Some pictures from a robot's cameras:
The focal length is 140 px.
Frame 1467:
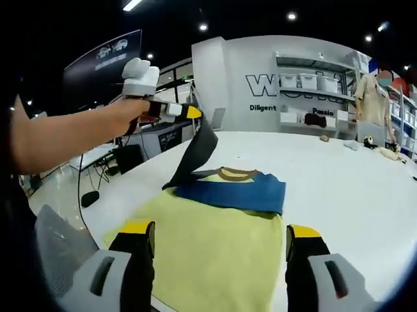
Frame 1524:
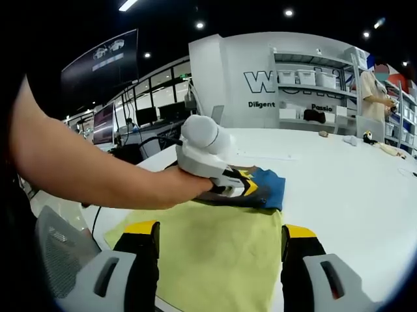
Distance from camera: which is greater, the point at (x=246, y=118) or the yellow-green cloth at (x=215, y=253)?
The point at (x=246, y=118)
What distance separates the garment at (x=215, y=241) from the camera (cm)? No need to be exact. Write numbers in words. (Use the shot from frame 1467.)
Twenty-three centimetres
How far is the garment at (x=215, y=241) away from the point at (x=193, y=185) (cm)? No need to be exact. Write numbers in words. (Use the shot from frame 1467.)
Twenty-one centimetres
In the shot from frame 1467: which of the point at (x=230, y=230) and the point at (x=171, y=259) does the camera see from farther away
The point at (x=230, y=230)
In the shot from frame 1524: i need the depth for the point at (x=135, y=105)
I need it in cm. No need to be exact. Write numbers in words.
Four hundred twenty-six centimetres
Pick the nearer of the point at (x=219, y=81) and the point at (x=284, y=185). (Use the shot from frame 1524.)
The point at (x=284, y=185)
